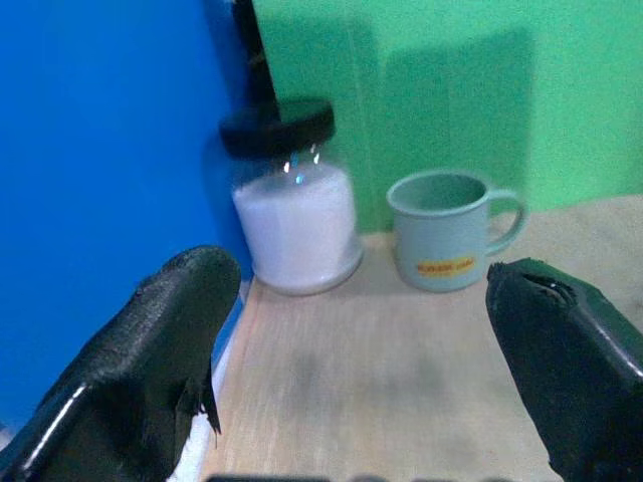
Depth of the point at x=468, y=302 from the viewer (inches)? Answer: about 13.4 in
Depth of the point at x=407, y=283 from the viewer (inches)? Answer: about 14.7 in
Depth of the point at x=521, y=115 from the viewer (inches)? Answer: about 15.1 in
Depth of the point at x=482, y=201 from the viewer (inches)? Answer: about 12.4 in
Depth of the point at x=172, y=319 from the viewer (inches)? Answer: about 2.8 in
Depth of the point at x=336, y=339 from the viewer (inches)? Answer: about 13.2 in
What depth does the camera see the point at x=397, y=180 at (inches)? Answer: about 16.6 in
